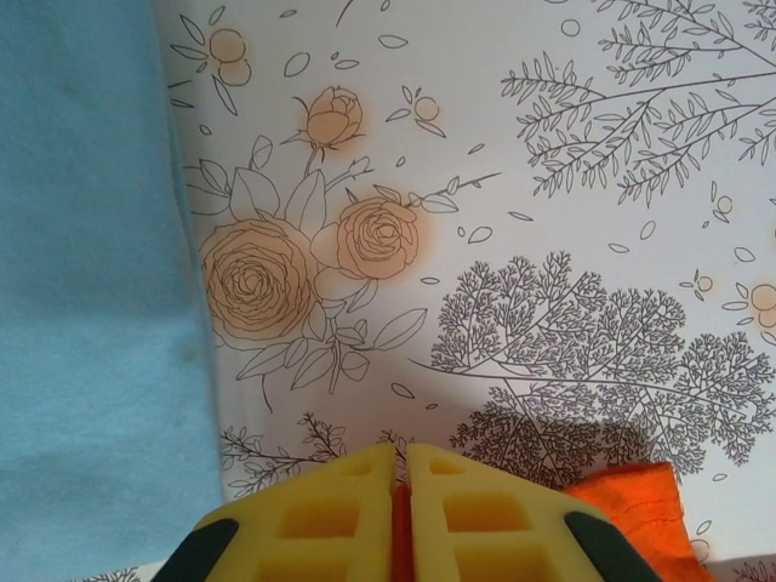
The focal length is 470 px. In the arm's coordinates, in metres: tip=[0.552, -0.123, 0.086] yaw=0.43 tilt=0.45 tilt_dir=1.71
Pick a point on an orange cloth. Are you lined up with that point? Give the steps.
Orange cloth: at (637, 496)
Spot straight below the gripper: (374, 392)
Error right in the image ≈ 0.092 m
Error up in the image ≈ -0.040 m
Image right, in the arm's axes = (cos(yaw), sin(yaw)) = (cos(0.43), sin(0.43)) = (0.909, 0.417)
Image up, in the arm's axes = (-sin(yaw), cos(yaw)) = (-0.417, 0.909)
Move = error right · image right + error up · image up = 0.092 · (0.909, 0.417) + (-0.040) · (-0.417, 0.909) = (0.100, 0.002) m
Goal = tip + move = (0.552, -0.123) + (0.100, 0.002) = (0.652, -0.121) m
Length of the move = √(0.100² + 0.002²) = 0.100 m
Lined up (within 0.02 m)? 0.100 ≥ 0.02, so no
